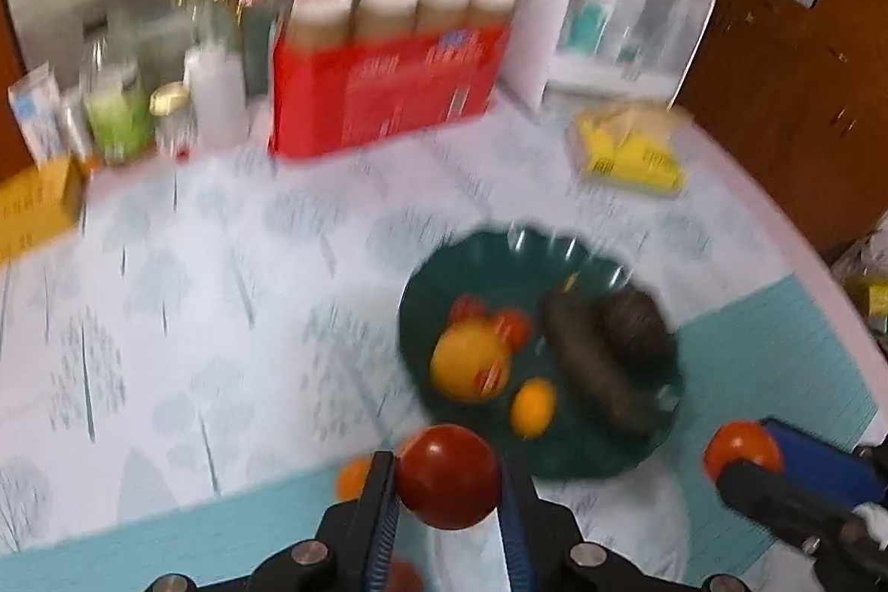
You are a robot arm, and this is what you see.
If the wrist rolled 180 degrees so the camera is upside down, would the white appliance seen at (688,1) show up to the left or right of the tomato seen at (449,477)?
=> Left.
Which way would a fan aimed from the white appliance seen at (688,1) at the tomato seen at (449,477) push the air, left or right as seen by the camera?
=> Left.
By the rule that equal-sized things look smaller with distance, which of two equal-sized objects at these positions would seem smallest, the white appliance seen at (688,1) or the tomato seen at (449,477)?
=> The white appliance.
